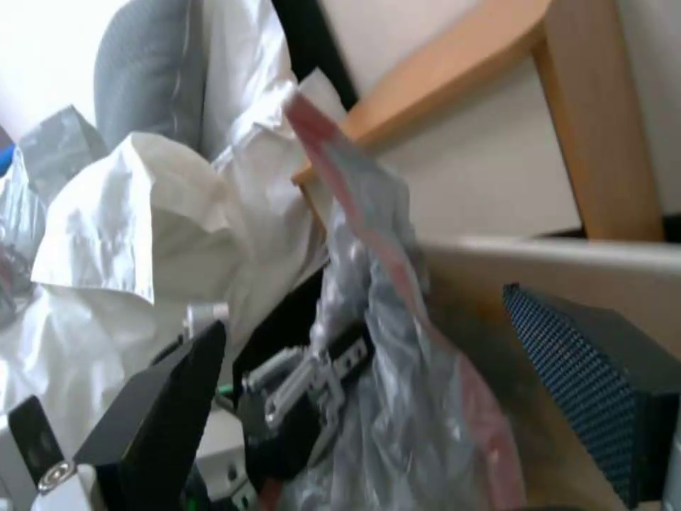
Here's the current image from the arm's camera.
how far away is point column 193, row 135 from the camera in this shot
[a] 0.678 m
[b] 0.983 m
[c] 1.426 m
[a]
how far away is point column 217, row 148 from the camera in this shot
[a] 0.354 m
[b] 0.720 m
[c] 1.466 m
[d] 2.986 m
[b]
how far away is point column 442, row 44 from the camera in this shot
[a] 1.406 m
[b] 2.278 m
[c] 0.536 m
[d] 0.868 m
[c]
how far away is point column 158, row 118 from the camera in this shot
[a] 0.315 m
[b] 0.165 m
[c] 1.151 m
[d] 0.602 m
[d]
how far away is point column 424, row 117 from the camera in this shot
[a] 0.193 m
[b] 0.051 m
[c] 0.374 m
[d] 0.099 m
[c]
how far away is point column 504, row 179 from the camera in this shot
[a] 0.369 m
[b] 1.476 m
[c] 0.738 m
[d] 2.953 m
[a]
